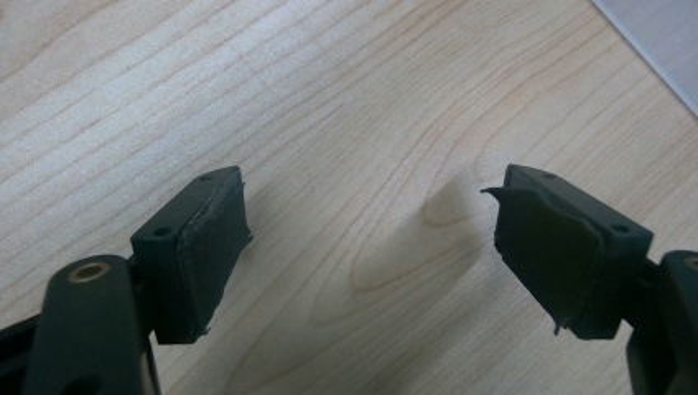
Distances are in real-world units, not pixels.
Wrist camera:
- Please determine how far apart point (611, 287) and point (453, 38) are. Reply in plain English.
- About 86 millimeters, straight-line.
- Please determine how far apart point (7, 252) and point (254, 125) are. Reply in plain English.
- About 78 millimeters, straight-line.
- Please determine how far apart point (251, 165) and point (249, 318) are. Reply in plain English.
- About 45 millimeters, straight-line.
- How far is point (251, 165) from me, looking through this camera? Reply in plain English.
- Looks like 108 millimeters.
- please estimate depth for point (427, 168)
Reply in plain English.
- The depth is 113 millimeters.
